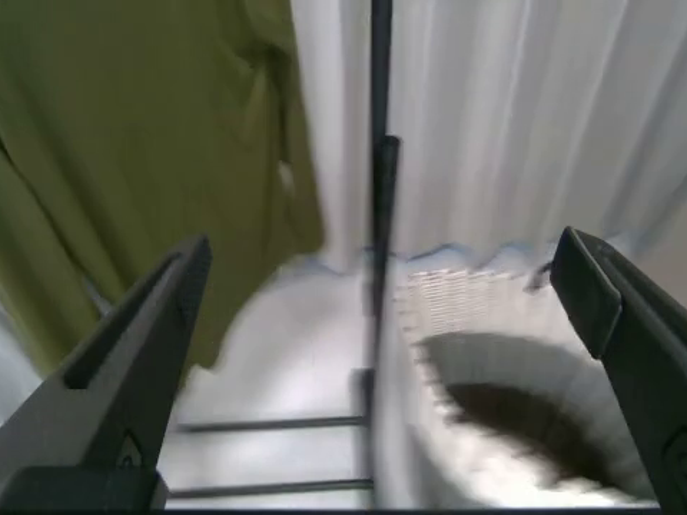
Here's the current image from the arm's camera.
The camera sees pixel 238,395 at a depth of 1102 mm.
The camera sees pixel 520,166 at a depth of 1280 mm.
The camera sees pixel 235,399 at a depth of 1092 mm.
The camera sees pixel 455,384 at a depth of 941 mm.
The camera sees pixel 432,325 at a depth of 843 mm.
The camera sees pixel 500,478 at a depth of 570 mm.
